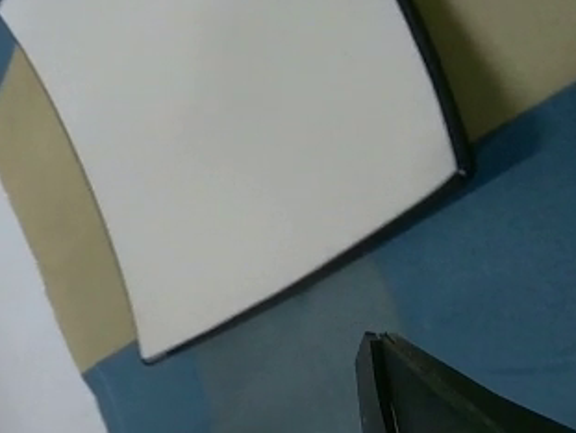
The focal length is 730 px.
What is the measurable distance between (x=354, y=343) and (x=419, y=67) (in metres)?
0.104

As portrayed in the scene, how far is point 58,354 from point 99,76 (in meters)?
0.247

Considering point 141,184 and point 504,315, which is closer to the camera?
point 504,315

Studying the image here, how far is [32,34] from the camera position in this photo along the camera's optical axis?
0.384 m

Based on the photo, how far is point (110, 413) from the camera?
44.9cm

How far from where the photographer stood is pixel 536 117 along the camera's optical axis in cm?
20.0

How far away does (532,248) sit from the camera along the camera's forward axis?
0.207 meters

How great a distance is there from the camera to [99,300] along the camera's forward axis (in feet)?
1.385

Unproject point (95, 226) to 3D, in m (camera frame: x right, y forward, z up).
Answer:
(-0.110, 0.405, -0.006)

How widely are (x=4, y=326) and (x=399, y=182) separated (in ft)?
1.505

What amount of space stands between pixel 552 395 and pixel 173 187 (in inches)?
6.92

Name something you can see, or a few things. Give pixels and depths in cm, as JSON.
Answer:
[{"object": "plate", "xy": [230, 76], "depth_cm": 27.5}]

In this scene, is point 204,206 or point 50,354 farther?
point 50,354

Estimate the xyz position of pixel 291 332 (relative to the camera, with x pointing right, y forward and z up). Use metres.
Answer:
(0.001, 0.290, -0.046)

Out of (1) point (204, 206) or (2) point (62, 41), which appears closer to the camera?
(1) point (204, 206)

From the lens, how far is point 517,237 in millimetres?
210

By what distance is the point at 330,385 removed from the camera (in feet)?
0.916

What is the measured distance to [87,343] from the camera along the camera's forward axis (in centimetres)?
44.9
